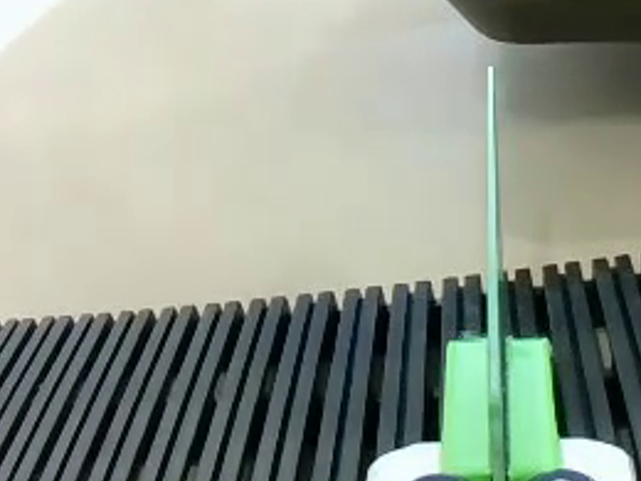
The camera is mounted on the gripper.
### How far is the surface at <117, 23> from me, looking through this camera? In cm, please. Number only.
73.2

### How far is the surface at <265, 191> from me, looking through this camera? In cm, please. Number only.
40.8

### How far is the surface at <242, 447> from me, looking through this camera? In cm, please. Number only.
23.7

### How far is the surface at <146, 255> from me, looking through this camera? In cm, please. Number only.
37.9

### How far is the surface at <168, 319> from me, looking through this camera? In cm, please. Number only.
29.7

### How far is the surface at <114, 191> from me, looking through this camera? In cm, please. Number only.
44.5

